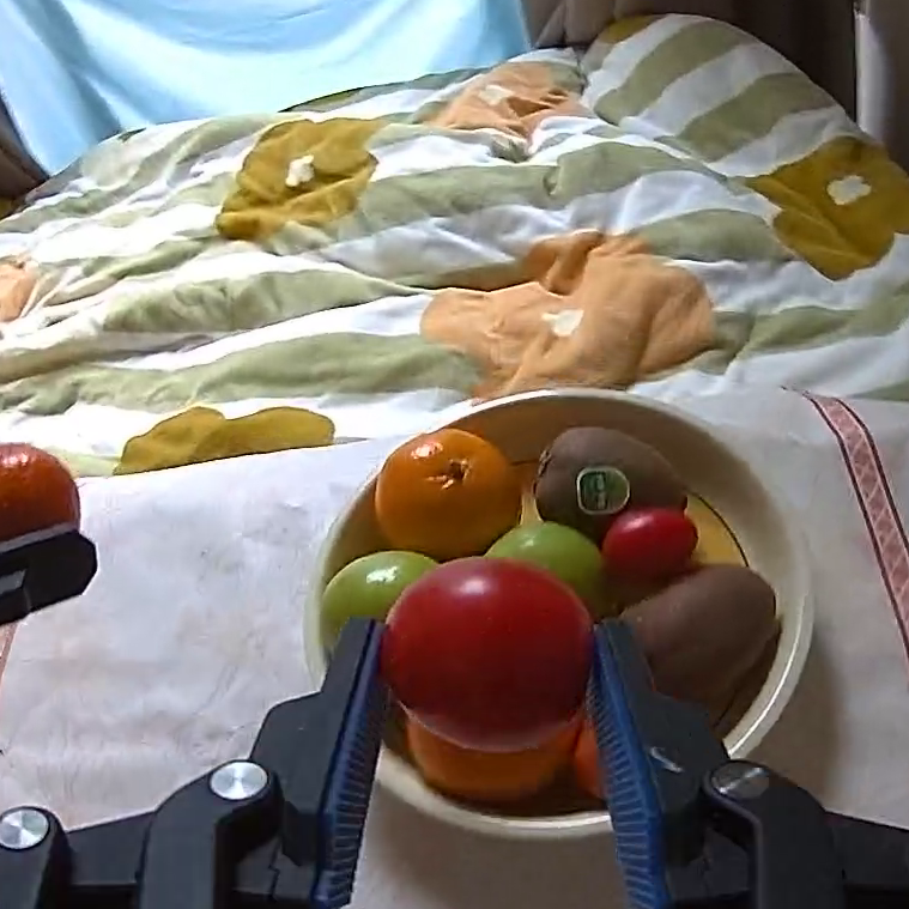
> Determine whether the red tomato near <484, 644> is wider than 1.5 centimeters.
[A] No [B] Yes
B
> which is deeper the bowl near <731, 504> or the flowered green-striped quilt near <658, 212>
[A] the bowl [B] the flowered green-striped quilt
B
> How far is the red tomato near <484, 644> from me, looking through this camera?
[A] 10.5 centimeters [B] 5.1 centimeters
A
